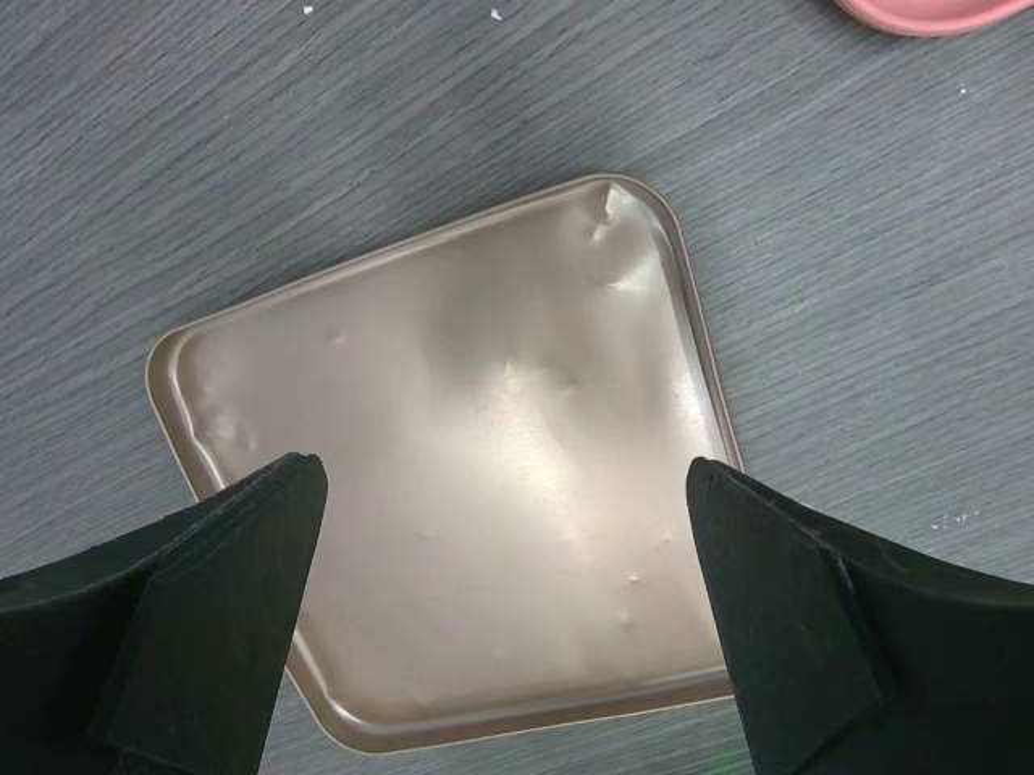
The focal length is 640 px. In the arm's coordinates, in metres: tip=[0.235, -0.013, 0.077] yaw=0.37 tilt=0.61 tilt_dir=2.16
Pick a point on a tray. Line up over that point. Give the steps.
Tray: at (496, 380)
Spot straight below the gripper: (535, 393)
Gap right in the image ≈ -0.013 m
Gap up in the image ≈ 0.004 m
Image right, in the arm's axes = (cos(yaw), sin(yaw)) = (cos(0.37), sin(0.37)) = (0.932, 0.362)
Image up, in the arm's axes = (-sin(yaw), cos(yaw)) = (-0.362, 0.932)
Move = gap right × image right + gap up × image up = -0.013 × (0.932, 0.362) + 0.004 × (-0.362, 0.932) = (-0.014, -0.001) m
New position = tip + move = (0.235, -0.013) + (-0.014, -0.001) = (0.221, -0.014) m
Distance to move = √((-0.014)² + (-0.001)²) = 0.014 m
Lined up already (within 0.02 m)? 0.014 < 0.02, so yes
